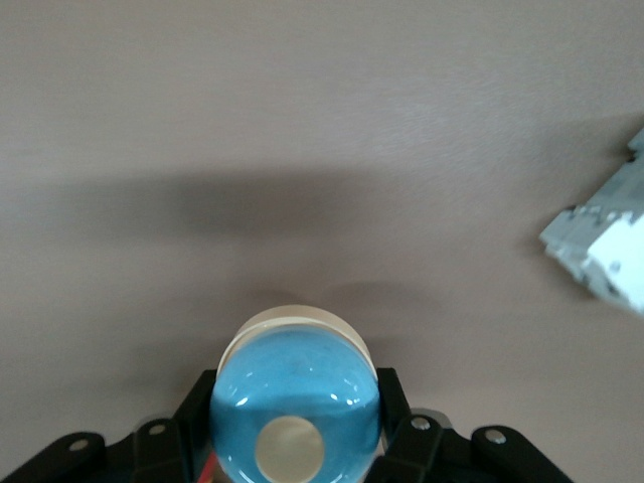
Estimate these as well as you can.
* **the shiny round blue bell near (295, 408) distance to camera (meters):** 0.11
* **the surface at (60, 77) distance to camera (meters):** 0.16
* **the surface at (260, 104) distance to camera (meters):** 0.16
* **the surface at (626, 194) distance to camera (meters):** 0.15
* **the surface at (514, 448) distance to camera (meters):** 0.10
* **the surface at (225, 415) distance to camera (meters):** 0.12
